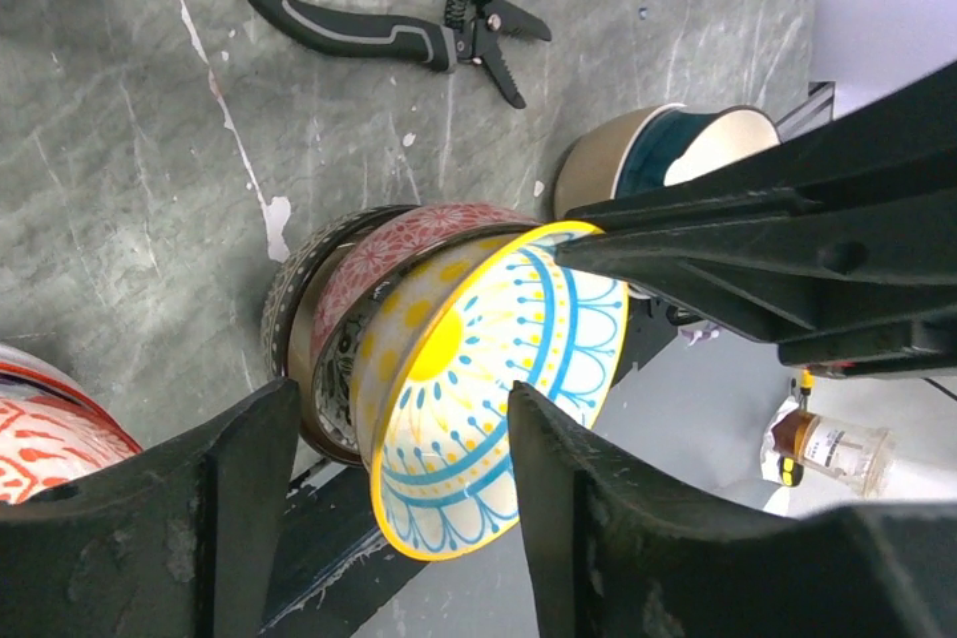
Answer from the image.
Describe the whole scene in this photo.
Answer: Black gripper fingers reach in from the bottom and right around a stack of patterned bowls at the edge of a scuffed grey surface. A hand tool with black and grey handles, a cup and part of a red and white patterned item are also on the surface. Beyond the edge, a clear container with a brown end lies on a pale area below.
If the jaws kept going straight ahead, would they pass within 30 mm of the yellow-centred bowl seen at (488, 386)?
Answer: No
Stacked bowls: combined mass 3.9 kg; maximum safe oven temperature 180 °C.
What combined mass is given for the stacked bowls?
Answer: 3.9 kg
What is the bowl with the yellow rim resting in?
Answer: A stack of other patterned bowls
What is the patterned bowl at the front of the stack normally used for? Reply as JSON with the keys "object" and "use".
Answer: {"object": "patterned bowl", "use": "holding or serving food"}
For this image, determine the depth of the yellow-centred bowl seen at (488, 386). No need to be exact. Use a full sentence.
Answer: Looking through the camera, the yellow-centred bowl seen at (488, 386) is about 239 mm away.
